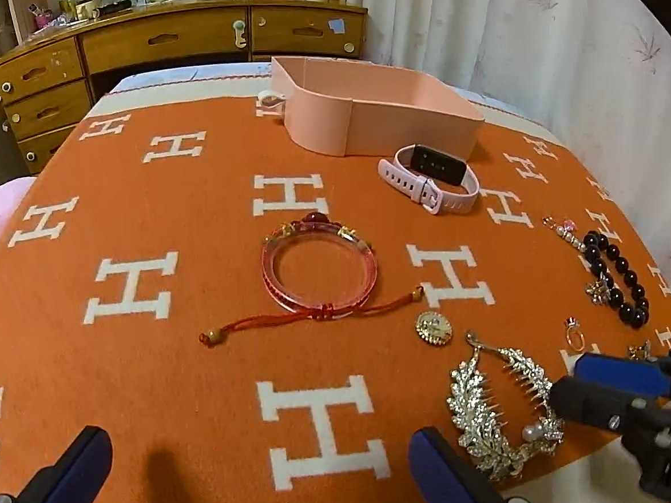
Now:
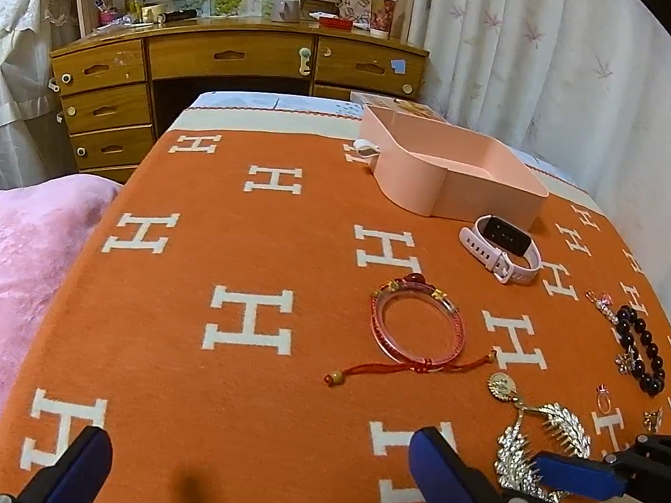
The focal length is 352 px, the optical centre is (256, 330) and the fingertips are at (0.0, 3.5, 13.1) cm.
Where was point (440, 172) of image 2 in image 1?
[345, 105]
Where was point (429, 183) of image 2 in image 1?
[337, 120]
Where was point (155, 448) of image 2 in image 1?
[40, 429]
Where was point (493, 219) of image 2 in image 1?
[418, 148]
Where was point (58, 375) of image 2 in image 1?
out of view
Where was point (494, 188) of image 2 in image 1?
[414, 114]
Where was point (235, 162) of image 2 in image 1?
[140, 136]
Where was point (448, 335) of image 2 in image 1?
[358, 275]
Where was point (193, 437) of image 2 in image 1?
[73, 415]
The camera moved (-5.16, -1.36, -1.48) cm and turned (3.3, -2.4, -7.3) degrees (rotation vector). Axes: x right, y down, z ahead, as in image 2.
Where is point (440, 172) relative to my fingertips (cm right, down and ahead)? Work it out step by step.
Match in image 1: (345, 105)
Lens distortion: too large to triangulate
Depth ~ 22.2 cm
Right of the camera ~ 14.0 cm
Down from the camera ~ -12.1 cm
From the fingertips = (right, down, depth) - fingertips = (14.0, -12.1, 22.2) - (0.0, 3.5, 13.1) = (14.0, -15.6, 9.1) cm
Would closing now pinch that exact spot? no
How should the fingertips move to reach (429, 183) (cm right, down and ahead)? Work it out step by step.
Match in image 1: (337, 120)
Lens distortion: too large to triangulate
Depth ~ 23.3 cm
Right of the camera ~ 13.4 cm
Down from the camera ~ -11.5 cm
From the fingertips = (right, down, depth) - fingertips = (13.4, -11.5, 23.3) - (0.0, 3.5, 13.1) = (13.4, -15.0, 10.2) cm
Would closing now pinch that exact spot? no
